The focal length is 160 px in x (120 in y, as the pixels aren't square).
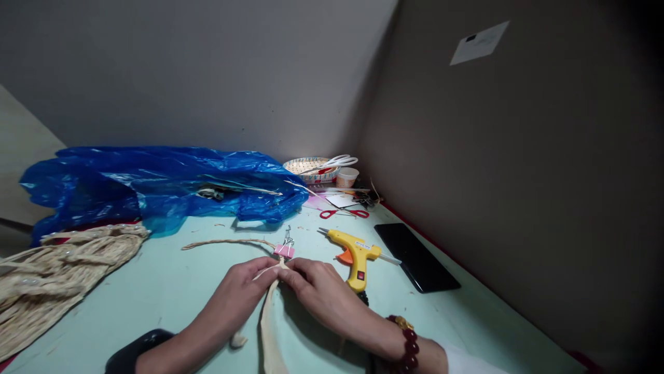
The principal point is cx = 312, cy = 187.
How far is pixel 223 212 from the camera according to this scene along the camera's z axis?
1.250ft

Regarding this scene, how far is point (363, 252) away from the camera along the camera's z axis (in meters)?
0.283

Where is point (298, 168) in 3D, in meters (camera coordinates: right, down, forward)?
(-0.046, -0.085, 0.539)

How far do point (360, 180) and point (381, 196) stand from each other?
0.111 meters

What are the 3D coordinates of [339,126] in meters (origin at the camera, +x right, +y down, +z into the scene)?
(0.089, -0.268, 0.532)

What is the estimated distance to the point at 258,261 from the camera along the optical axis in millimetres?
229

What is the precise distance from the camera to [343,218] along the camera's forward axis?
0.391 metres

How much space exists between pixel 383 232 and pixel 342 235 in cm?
10.5

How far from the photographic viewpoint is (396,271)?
0.904 ft

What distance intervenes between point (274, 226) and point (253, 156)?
0.797 ft

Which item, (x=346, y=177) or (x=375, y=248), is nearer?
(x=375, y=248)

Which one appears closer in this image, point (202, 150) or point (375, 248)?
point (375, 248)

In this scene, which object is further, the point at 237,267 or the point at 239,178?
the point at 239,178

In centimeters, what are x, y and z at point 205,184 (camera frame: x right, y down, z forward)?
(-27.5, -0.8, 41.5)

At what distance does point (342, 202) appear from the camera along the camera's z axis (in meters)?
0.448

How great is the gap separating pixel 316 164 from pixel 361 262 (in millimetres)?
404

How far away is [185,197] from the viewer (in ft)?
1.219

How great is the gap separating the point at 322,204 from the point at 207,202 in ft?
0.926

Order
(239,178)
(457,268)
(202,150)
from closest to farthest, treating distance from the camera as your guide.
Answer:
(457,268) → (202,150) → (239,178)

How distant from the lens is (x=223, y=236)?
31.9 centimetres

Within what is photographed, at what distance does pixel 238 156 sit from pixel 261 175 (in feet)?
0.285

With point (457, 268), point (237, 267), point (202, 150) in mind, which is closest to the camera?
point (237, 267)

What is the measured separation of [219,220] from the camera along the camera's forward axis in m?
0.359
